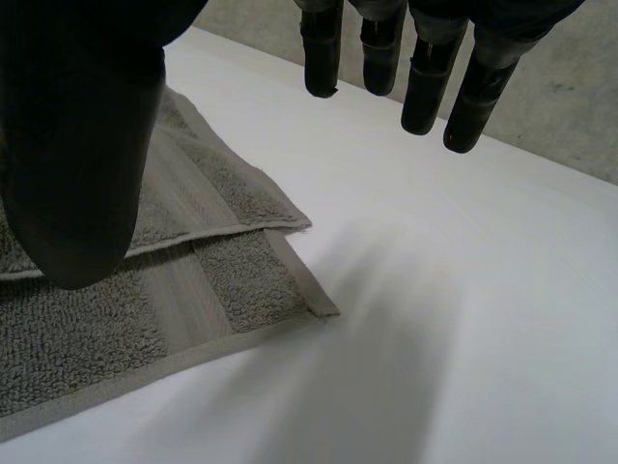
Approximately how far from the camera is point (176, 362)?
0.183 meters

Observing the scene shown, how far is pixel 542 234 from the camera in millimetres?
387

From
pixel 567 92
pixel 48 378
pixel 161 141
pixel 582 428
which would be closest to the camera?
pixel 48 378

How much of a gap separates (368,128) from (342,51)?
286mm

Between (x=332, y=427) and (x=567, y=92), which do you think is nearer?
(x=332, y=427)

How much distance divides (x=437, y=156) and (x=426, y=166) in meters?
0.055

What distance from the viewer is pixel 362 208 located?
34.2 centimetres

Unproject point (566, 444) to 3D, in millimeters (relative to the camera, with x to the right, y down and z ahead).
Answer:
(137, 113, 199)

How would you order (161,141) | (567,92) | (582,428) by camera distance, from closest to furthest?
(582,428) < (161,141) < (567,92)

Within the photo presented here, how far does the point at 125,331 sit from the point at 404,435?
145mm

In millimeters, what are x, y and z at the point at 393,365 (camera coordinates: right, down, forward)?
(49, 76, 212)

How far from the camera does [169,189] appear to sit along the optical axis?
27.2 centimetres

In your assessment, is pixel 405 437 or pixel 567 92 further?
pixel 567 92

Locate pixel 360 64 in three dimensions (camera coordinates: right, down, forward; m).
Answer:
(0.106, -0.316, 0.729)

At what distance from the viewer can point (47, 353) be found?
0.171m

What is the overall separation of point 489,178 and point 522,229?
115mm

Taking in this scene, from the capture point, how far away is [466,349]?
0.774ft

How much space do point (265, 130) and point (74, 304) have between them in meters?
0.300

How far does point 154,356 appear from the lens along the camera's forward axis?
0.183 metres

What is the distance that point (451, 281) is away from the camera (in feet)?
0.940

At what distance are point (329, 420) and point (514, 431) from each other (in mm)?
101

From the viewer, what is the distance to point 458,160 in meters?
0.509

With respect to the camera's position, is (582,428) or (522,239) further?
(522,239)
